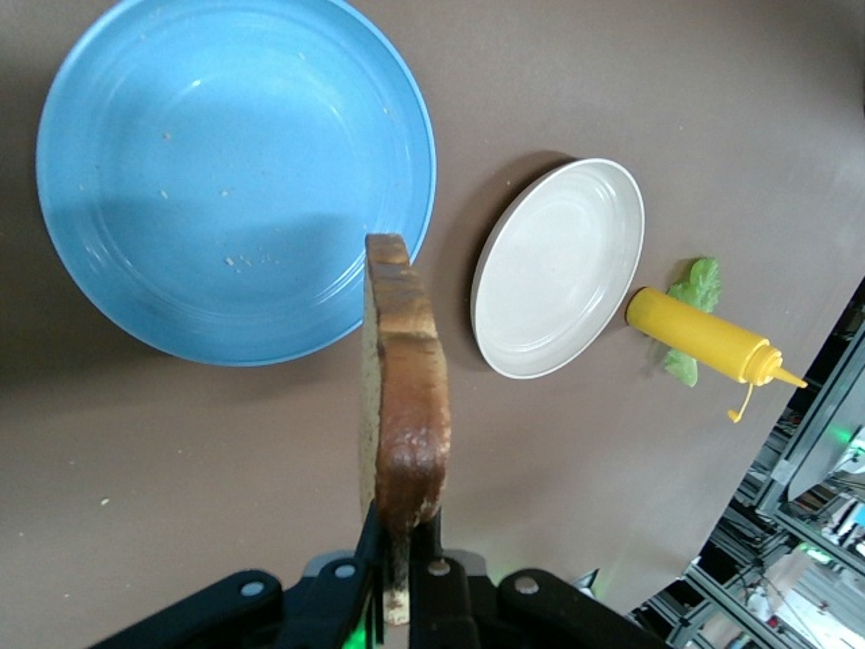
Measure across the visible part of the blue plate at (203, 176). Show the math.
Real size ~ 19.9 cm
Opposite edges: (37, 183), (435, 183)
Apparent size = 435 - 37 = 398 px
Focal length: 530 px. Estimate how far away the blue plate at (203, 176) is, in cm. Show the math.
Depth = focal length * real size / apparent size = 530 * 19.9 / 398 = 26.5 cm
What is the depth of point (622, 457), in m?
0.774
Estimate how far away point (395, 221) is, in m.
0.333
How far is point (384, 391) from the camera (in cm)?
14.6
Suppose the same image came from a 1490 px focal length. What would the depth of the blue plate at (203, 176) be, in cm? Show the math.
Depth = focal length * real size / apparent size = 1490 * 19.9 / 398 = 74.5 cm
